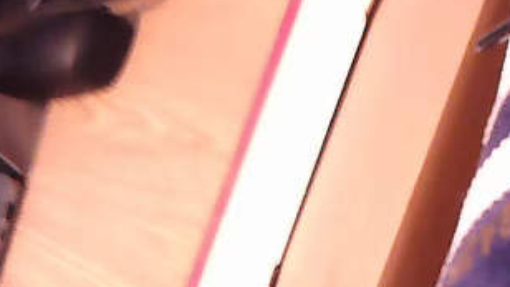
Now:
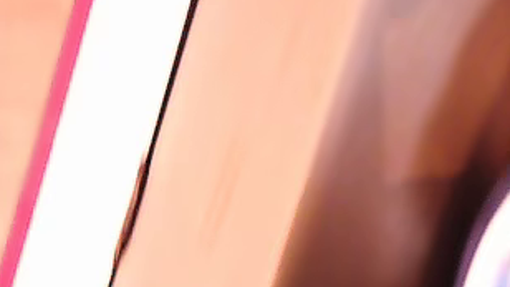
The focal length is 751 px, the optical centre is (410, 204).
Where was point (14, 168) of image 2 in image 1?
[170, 270]
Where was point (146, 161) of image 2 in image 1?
[273, 269]
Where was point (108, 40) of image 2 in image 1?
[252, 177]
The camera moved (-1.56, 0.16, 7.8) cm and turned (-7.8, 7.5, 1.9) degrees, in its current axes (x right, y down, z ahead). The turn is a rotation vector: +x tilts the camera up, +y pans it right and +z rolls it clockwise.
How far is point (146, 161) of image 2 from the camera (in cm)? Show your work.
Match in image 1: (273, 269)
Lens distortion: small
Corrected for the turn = (273, 269) rotated by (7.8, -7.5, -1.9) degrees = (169, 173)
Shift in x = 169 - 146 = 23 px
Pixels from centre = 169 - 410 = -241 px
Depth = (focal length * move right - pixels from centre * move ahead) / shift = (751 * (-1.56) - (-241) * 7.8) / 23 = (-1171.56 - (-1879.8)) / 23 = 708.24 / 23 = 30.8 cm
